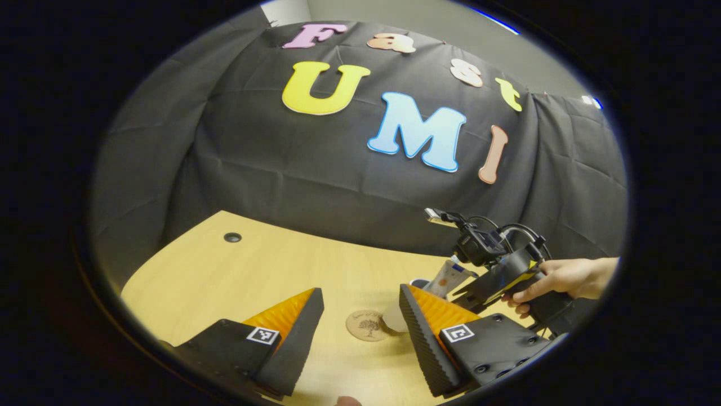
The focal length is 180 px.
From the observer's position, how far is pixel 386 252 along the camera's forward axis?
0.726 meters

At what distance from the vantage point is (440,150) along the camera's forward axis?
691mm

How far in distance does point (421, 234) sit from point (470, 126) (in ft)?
2.129

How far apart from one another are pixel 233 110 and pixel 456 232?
1.294m

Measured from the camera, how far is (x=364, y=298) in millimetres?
433

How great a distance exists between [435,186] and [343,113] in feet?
1.722

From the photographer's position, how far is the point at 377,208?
754 mm

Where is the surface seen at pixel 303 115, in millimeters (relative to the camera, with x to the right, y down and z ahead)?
(-228, -423, 619)

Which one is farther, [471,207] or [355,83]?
[471,207]

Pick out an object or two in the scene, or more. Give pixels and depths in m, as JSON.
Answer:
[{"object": "round coaster", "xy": [366, 325], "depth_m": 0.333}]

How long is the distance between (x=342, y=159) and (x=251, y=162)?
1.326 ft

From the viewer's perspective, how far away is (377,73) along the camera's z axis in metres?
0.581

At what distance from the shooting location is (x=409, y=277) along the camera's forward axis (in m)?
0.576

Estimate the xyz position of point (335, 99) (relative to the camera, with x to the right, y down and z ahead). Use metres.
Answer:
(-0.097, -0.507, 0.617)

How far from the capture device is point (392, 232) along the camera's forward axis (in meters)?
0.792

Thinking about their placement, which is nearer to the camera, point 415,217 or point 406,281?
point 406,281

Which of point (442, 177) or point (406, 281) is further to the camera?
point (442, 177)

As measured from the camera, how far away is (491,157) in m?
0.704
